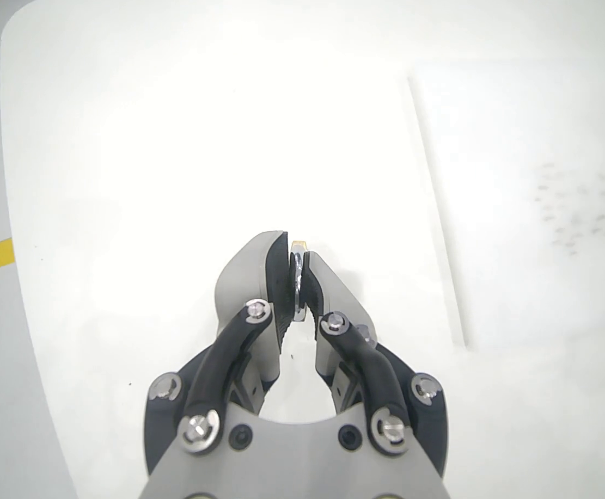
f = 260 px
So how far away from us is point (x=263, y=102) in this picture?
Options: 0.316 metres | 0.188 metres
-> 0.188 metres
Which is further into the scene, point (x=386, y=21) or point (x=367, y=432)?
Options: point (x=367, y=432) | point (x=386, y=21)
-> point (x=386, y=21)
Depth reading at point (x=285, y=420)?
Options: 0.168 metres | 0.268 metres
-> 0.168 metres
